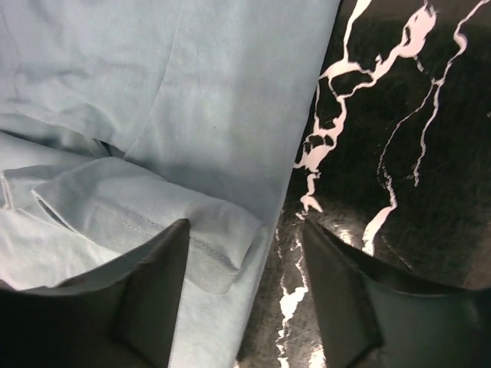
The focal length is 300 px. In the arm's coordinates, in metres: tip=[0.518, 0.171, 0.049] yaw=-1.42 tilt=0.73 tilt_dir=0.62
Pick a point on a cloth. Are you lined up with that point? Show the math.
Cloth: at (196, 88)
Where the gripper would land if lowered vertically: (245, 226)
Offset right in the image ~ -0.042 m
Offset up in the image ~ 0.069 m
Image right, in the arm's axes = (cos(yaw), sin(yaw)) = (cos(-1.42), sin(-1.42)) = (0.150, -0.989)
Image up, in the arm's axes = (-sin(yaw), cos(yaw)) = (0.989, 0.150)
Move = offset right * image right + offset up * image up = -0.042 * (0.150, -0.989) + 0.069 * (0.989, 0.150) = (0.062, 0.052) m
Target = tip + move = (0.518, 0.171) + (0.062, 0.052) = (0.580, 0.223) m
Length of the move = sqrt(0.062**2 + 0.052**2) = 0.081 m
Lined up (within 0.02 m)? 0.081 >= 0.02, so no
